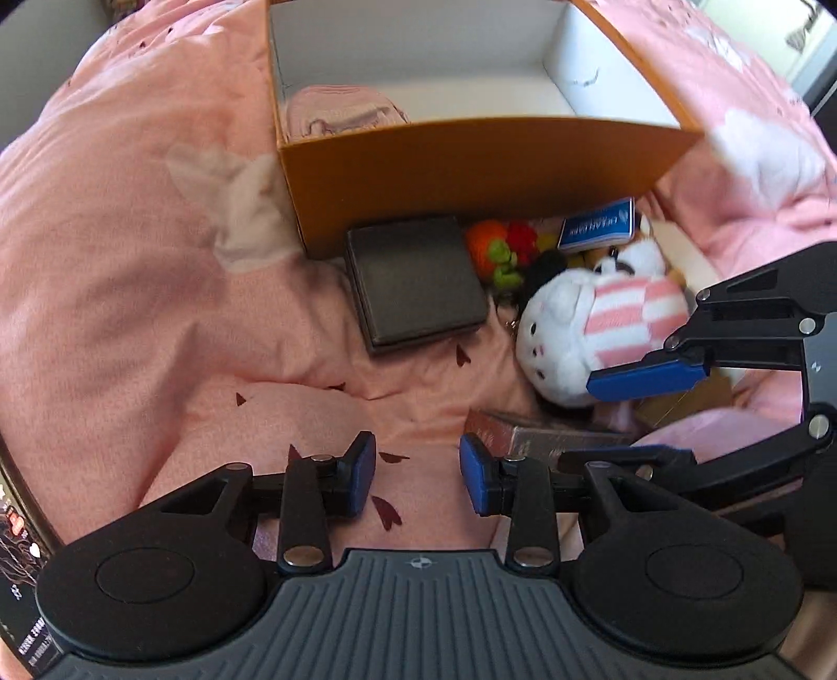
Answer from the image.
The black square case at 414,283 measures 6.6 cm across.
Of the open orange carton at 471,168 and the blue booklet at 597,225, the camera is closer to the open orange carton.
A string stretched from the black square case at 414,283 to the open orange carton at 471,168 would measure 7.0 cm.
